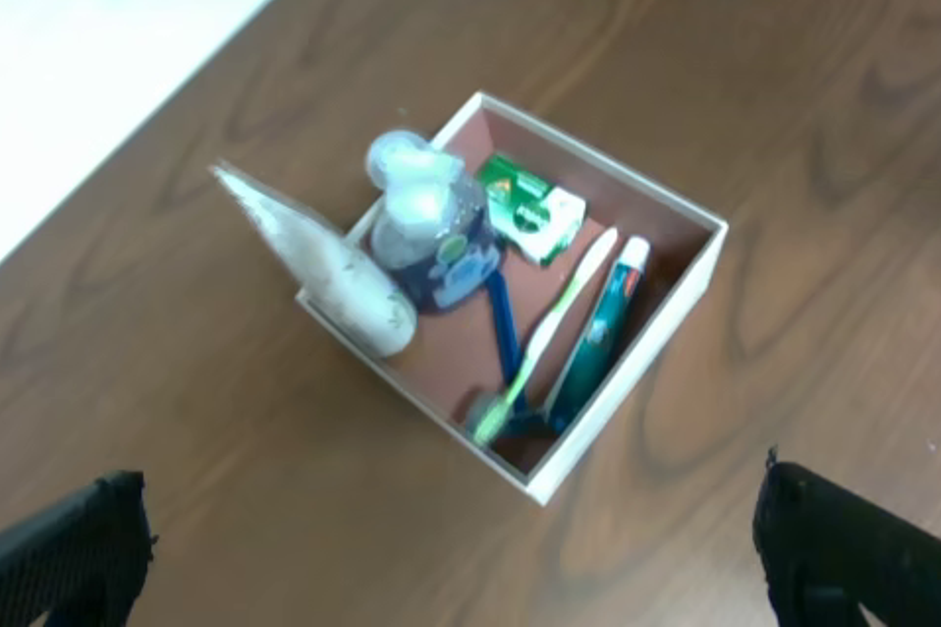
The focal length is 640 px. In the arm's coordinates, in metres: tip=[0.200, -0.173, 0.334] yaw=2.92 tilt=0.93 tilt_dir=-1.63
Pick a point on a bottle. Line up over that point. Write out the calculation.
Bottle: at (437, 246)
Where the gripper would land: (554, 565)
Offset right in the image ≈ -0.054 m
Offset up in the image ≈ 0.179 m
Image right, in the arm's axes = (cos(yaw), sin(yaw)) = (cos(2.92), sin(2.92)) = (-0.976, 0.220)
Image up, in the arm's axes = (-sin(yaw), cos(yaw)) = (-0.220, -0.976)
Move = offset right × image right + offset up × image up = -0.054 × (-0.976, 0.220) + 0.179 × (-0.220, -0.976) = (0.013, -0.187) m
New position = tip + move = (0.200, -0.173) + (0.013, -0.187) = (0.213, -0.360) m
Length of the move = √(0.013² + (-0.187)²) = 0.187 m
Lined up already (within 0.02 m)? 0.187 ≥ 0.02, so no
